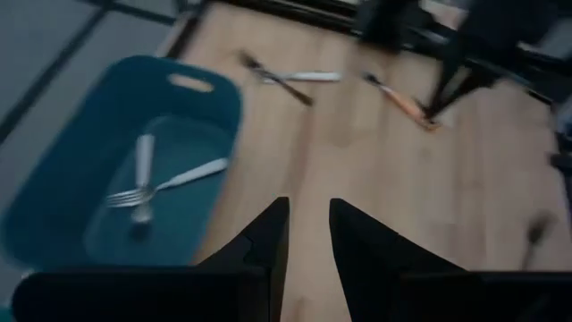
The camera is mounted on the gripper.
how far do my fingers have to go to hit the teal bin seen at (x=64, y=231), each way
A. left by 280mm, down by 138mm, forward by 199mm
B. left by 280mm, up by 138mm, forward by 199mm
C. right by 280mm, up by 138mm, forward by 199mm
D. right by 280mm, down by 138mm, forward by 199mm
A.

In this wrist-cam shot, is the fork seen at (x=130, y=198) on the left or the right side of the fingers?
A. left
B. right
A.

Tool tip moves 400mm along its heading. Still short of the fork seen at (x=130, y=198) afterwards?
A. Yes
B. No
B.

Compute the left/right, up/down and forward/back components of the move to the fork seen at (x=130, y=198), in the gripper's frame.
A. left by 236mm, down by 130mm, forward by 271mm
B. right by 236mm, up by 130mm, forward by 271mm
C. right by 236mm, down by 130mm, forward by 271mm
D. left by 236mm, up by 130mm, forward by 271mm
A.

